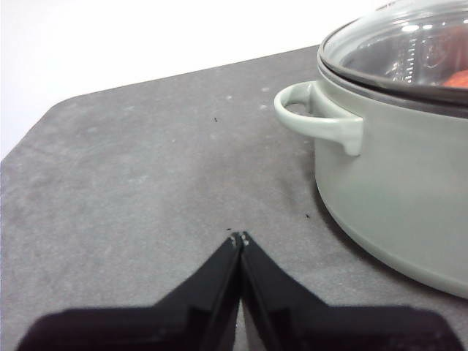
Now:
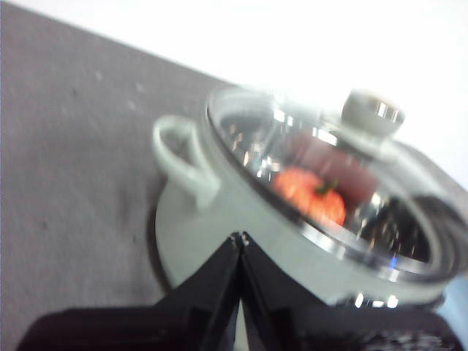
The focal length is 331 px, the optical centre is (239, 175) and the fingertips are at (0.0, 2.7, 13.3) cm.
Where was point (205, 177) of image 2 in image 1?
[345, 120]
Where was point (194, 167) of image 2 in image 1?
[329, 117]
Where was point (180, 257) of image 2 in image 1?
[356, 214]
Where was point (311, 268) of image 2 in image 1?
out of view
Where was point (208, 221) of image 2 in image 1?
[367, 163]
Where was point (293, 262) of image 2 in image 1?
out of view
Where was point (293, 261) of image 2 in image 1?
out of view
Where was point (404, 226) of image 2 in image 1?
out of view
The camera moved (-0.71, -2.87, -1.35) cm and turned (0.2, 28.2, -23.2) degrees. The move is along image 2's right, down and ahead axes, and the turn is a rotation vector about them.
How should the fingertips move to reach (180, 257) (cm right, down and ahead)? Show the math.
Match in image 1: (356, 214)
Lens distortion: small
Without the rotation = (356, 214) rotated by (-0.2, -28.2, 23.2) degrees = (168, 223)
Parallax in y = 223 - 257 = -34 px
Pixels from centre = 223 - 175 = 48 px
Depth = (focal length * move down - pixels from centre * move ahead) / parallax = (331 * (-2.87) - 48 * (-1.35)) / (-34) = (-949.97 - (-64.8)) / (-34) = -885.17 / (-34) = 26.0 cm
Right of the camera = (x - centre x) * depth / focal length = (180 - 239) * 26.0 / 331 = -4.6 cm
Down from the camera = (y - centre y) * depth / focal length = (257 - 175) * 26.0 / 331 = 6.4 cm
Offset = (right, down, depth) - fingertips = (-4.6, 6.4, 26.0) - (0.0, 2.7, 13.3) = (-4.6, 3.7, 12.7) cm
Between the fingers? no
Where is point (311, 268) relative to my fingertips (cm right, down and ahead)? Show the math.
Match in image 1: out of view, so can't triangulate
Estimated depth ~ 20.1 cm
Right of the camera = (x - centre x) * depth / focal length = (311 - 239) * 20.1 / 331 = 4.4 cm
Down from the camera = (y - centre y) * depth / focal length = (268 - 175) * 20.1 / 331 = 5.6 cm
Offset = (right, down, depth) - fingertips = (4.4, 5.6, 20.1) - (0.0, 2.7, 13.3) = (4.4, 2.9, 6.8) cm
Between the fingers? no
